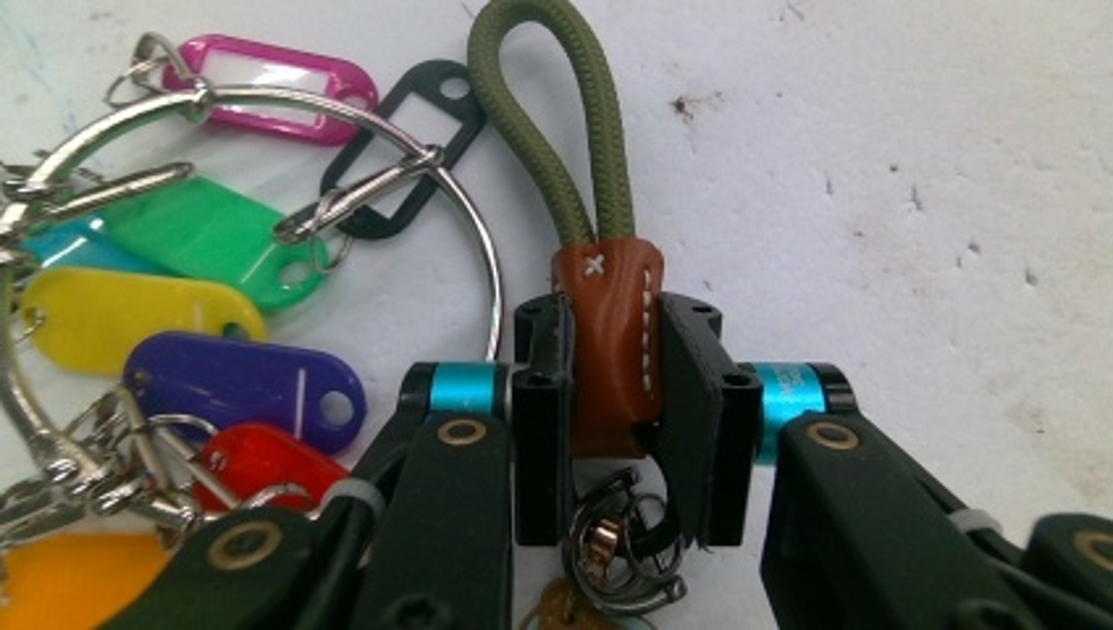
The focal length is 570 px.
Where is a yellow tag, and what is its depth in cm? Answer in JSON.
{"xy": [90, 308], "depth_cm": 11.1}
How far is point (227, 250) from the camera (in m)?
0.116
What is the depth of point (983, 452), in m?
0.119
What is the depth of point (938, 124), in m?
0.136
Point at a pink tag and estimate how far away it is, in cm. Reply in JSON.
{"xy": [234, 61], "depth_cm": 13.1}
